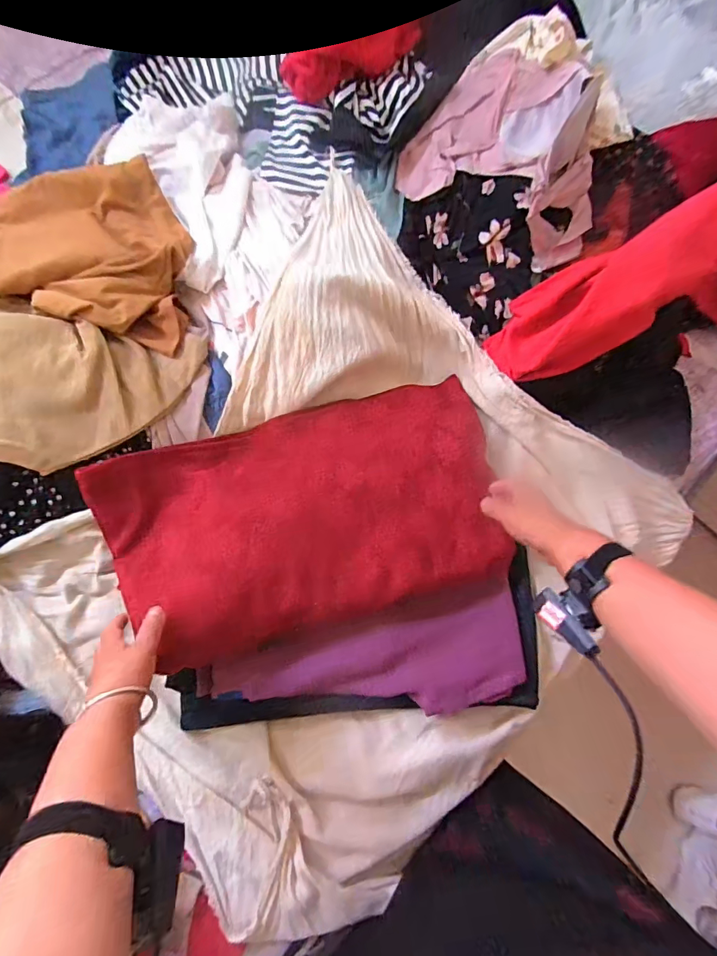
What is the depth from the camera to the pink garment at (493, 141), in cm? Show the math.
Edges: (537, 61), (538, 271)
Physical size across the line of sight ≈ 32.4 cm
Apparent size = √((538 - 537)² + (271 - 61)²) = 210 px
Focal length ≈ 420 px
Distance from the camera = focal length × physical size / apparent size = 420 × 32.4 / 210 = 64.8 cm
